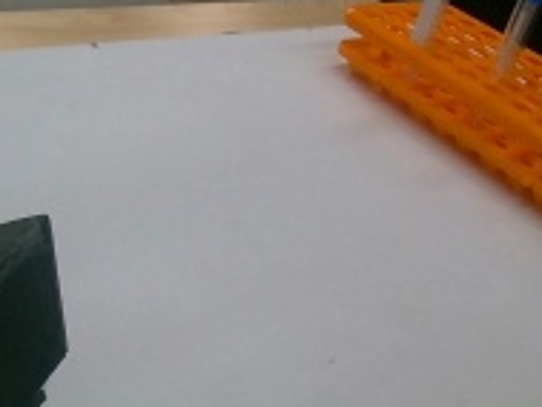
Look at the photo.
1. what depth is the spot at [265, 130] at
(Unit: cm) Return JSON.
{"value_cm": 39.4}
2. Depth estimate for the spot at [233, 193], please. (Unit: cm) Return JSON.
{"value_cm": 33.4}
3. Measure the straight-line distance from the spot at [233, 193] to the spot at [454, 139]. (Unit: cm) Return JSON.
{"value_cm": 18.0}
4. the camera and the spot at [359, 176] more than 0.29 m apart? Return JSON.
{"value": true}
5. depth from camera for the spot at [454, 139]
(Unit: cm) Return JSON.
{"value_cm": 42.9}
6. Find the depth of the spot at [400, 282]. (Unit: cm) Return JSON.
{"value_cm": 30.6}
